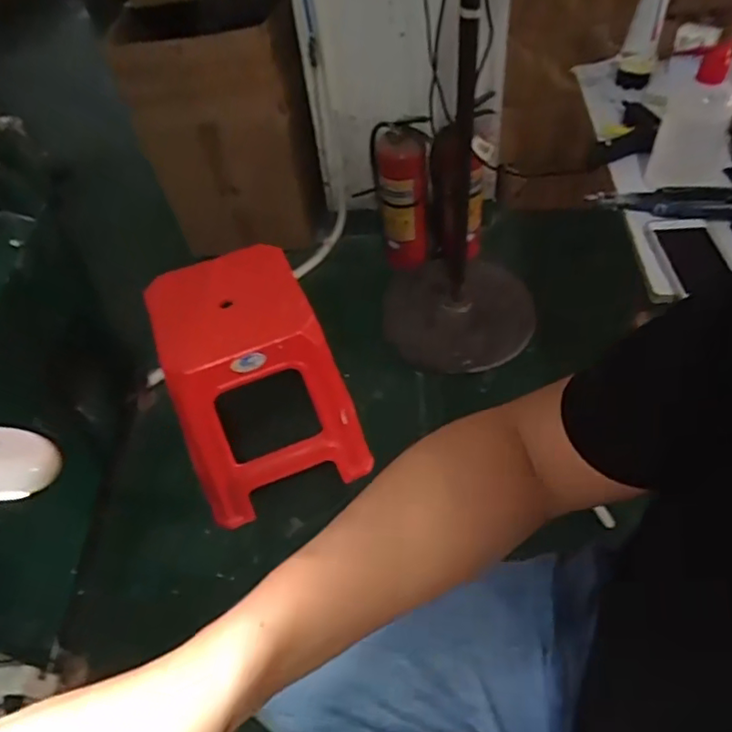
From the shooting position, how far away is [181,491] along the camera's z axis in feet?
4.83

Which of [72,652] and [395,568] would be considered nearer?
[395,568]

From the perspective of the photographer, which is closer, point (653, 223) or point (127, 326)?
point (653, 223)

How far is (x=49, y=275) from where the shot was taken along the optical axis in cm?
109.3

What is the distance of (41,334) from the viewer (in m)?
1.09

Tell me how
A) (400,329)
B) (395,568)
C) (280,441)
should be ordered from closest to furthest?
(395,568) < (280,441) < (400,329)

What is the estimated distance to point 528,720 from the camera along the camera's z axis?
524 millimetres

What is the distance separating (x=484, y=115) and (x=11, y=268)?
114.9 centimetres

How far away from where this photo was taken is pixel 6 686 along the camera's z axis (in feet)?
3.25

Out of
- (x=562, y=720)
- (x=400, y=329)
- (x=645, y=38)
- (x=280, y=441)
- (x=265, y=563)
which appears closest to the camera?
(x=562, y=720)

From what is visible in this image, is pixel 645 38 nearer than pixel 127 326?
Yes

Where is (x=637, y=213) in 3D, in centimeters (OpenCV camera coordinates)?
(36.2, -20.3, 80.4)

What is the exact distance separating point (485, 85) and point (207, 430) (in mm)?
1029

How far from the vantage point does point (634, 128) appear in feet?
3.04

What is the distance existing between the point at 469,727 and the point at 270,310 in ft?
2.48

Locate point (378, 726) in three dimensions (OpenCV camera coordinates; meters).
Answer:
(0.011, 0.314, 0.525)

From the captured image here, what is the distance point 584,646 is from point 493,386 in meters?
1.05

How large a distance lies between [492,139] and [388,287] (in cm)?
49.2

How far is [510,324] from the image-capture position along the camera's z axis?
1.50 m

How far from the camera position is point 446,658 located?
0.52 meters

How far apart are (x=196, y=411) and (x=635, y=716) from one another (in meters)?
0.89

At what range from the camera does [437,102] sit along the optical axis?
1.33m

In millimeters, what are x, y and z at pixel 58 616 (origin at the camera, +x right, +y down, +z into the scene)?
(-566, 462, 1112)
